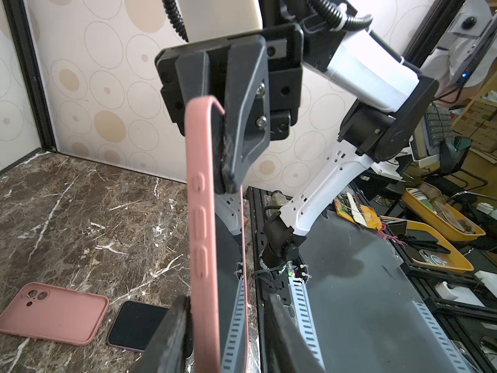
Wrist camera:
### How far sideways must you move the gripper to be aligned with the pink phone case at pixel x=64, y=317? (in meters)
Left: 0.278 meters.

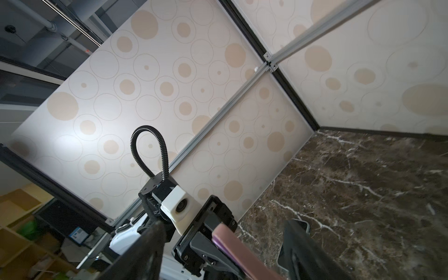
### How far sideways must you move the gripper to be aligned with the pink phone case at pixel x=224, y=238? (in meters)
Right: 0.002 meters.

